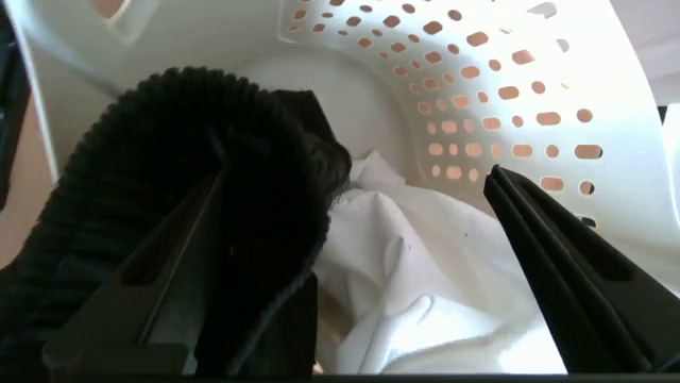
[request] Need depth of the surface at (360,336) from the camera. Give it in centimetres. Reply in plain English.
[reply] Relative to the camera, the surface at (360,336) sits at a depth of 22 cm.
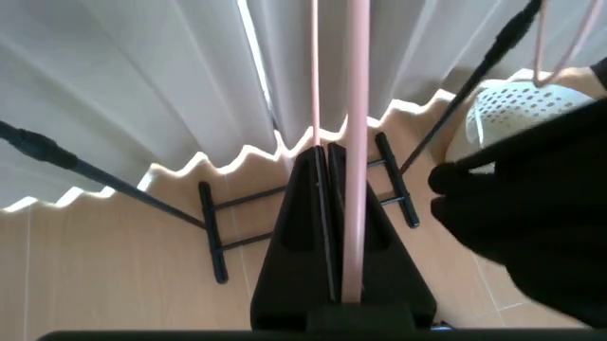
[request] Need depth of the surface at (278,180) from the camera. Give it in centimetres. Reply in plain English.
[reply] Relative to the camera, the surface at (278,180) sits at a depth of 128 cm.
